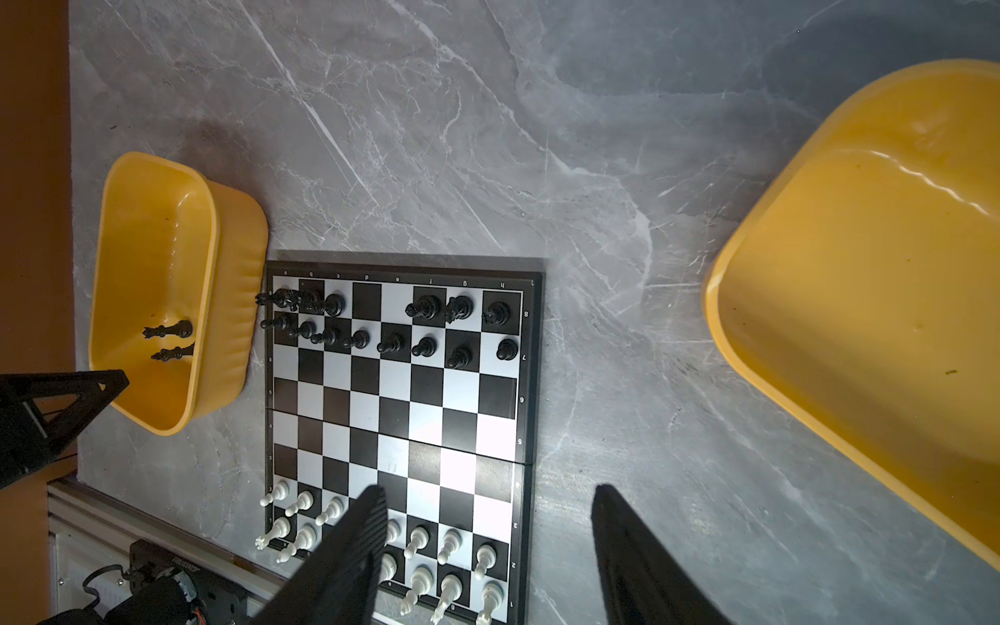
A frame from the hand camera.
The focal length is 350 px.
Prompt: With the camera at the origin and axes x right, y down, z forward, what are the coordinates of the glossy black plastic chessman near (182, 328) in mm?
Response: (-354, 29, 406)

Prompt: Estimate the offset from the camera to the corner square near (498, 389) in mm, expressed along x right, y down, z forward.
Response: (7, 65, 283)

